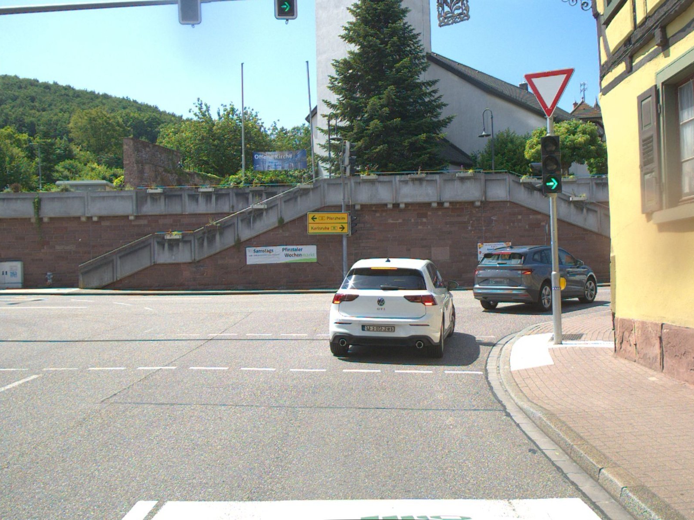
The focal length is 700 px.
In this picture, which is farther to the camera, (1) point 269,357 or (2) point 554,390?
(1) point 269,357

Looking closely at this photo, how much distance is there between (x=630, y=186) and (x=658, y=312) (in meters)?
1.66

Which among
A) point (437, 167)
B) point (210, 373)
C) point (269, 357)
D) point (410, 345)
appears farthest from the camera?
point (437, 167)

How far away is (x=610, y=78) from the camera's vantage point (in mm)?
9564

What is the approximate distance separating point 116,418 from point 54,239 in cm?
3423

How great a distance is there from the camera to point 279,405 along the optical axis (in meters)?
7.23

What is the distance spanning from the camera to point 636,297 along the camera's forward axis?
881cm

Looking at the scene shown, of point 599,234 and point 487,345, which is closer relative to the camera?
point 487,345

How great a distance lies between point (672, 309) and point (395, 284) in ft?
12.3

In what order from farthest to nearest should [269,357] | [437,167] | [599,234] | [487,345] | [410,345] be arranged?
1. [437,167]
2. [599,234]
3. [487,345]
4. [269,357]
5. [410,345]

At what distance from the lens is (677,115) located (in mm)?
7780

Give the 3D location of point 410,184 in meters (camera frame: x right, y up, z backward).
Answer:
(3.12, 3.54, -34.43)

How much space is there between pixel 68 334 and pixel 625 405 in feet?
37.2

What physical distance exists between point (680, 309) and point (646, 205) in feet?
4.58

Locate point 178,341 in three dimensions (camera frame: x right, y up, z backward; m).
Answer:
(-3.01, -1.40, -12.74)

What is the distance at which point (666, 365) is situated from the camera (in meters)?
7.87

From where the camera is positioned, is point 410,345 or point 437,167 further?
point 437,167

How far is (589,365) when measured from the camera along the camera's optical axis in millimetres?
8851

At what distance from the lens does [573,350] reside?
1033 centimetres

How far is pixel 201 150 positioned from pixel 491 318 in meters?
41.5

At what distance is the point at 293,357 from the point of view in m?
10.7

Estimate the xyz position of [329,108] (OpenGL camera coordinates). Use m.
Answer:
(-1.06, 9.05, -43.83)

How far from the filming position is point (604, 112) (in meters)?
9.74
